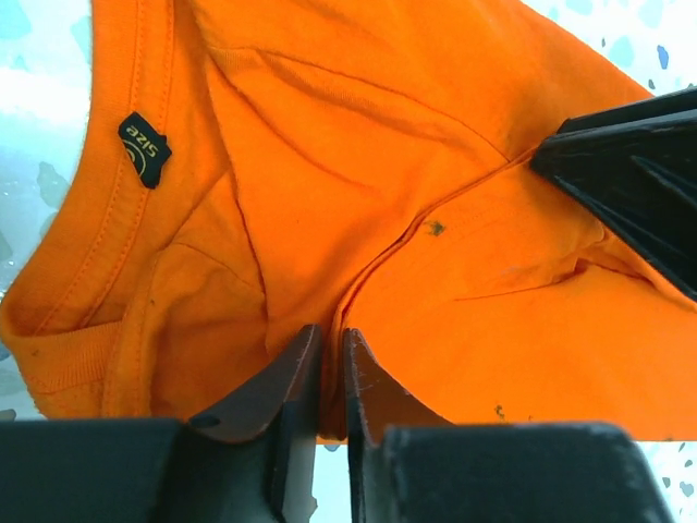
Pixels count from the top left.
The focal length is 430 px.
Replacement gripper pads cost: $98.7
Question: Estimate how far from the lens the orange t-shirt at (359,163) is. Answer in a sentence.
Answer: The camera sees the orange t-shirt at (359,163) at a depth of 16 cm.

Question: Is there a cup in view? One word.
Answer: No

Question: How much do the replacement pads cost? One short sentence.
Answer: The replacement gripper pads cost $98.7.

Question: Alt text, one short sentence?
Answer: Black gripper fingers pinch a fold of an orange garment on a speckled surface.

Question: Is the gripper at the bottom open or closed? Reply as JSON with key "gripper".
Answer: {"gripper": "closed"}

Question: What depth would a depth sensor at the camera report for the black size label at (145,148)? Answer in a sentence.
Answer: Relative to the camera, the black size label at (145,148) sits at a depth of 13 cm.

